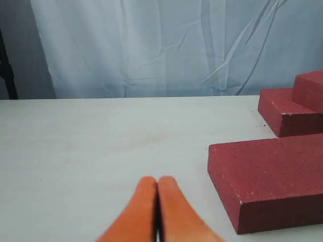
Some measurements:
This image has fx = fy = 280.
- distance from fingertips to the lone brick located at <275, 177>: 26.4 centimetres
